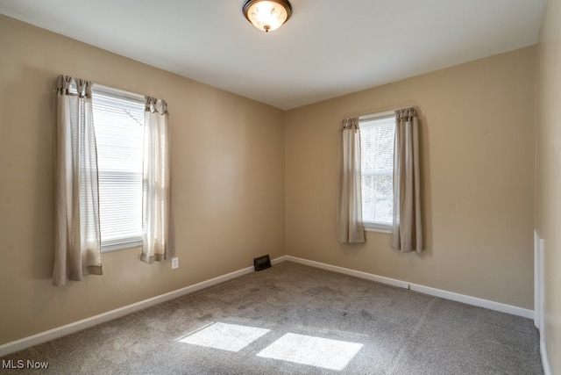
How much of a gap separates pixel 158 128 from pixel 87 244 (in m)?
1.29

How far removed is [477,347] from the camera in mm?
2068

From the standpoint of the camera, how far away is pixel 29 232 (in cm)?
211

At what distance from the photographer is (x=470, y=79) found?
9.14ft

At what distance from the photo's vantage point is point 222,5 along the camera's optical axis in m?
1.92

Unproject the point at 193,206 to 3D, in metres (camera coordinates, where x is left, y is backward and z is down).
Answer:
(1.09, -3.25, 0.24)

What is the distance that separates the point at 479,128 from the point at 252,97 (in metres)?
2.86

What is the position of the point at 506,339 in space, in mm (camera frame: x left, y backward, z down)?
(-1872, -2158, 1258)

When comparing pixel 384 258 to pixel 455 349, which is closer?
pixel 455 349

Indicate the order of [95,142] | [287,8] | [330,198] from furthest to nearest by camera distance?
[330,198] > [95,142] > [287,8]

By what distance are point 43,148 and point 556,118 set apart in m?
3.63

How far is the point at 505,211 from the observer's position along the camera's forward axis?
261 centimetres

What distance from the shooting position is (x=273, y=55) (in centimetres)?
268

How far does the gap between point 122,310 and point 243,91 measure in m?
2.99

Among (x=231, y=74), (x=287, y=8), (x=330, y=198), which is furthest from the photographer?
(x=330, y=198)

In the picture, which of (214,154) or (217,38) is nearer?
(217,38)

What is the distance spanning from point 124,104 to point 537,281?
4174 mm

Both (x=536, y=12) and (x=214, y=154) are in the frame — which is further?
(x=214, y=154)

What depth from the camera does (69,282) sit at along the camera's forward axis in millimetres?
2301

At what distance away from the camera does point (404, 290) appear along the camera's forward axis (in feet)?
10.5

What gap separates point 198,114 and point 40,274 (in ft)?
7.25

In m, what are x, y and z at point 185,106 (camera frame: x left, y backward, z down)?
(1.15, -3.15, -0.98)

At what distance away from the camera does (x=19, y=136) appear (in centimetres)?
207
